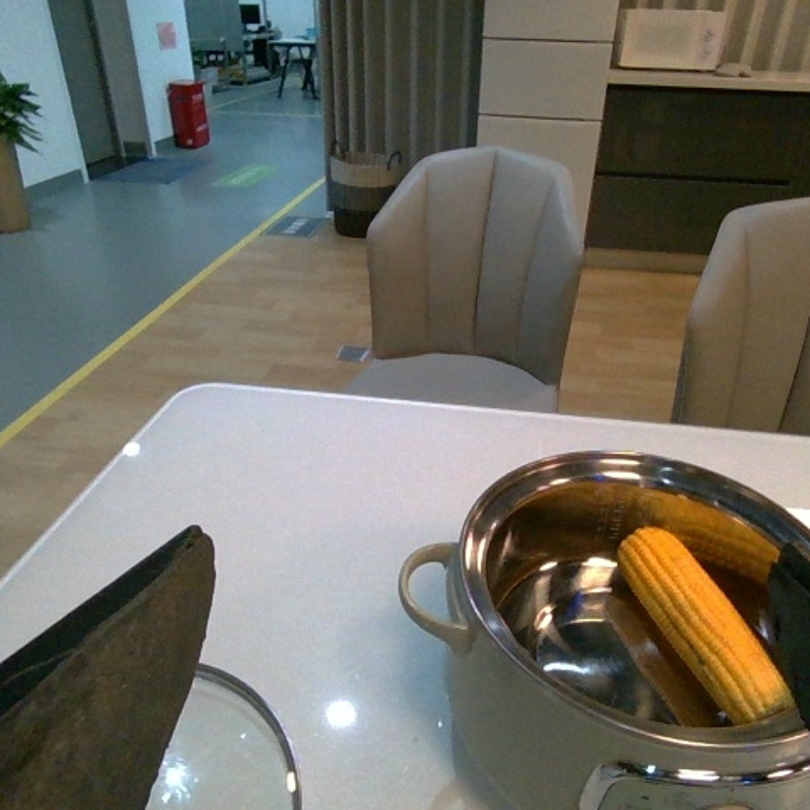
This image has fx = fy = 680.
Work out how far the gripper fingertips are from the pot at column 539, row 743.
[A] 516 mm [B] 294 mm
B

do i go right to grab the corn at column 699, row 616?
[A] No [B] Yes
B

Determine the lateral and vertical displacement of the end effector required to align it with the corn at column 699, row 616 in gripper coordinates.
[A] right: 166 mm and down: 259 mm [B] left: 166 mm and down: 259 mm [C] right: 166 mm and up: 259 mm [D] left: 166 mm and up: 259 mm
A

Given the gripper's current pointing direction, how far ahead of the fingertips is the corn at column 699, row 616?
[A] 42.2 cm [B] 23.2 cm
B

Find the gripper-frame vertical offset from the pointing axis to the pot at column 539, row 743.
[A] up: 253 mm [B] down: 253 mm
B

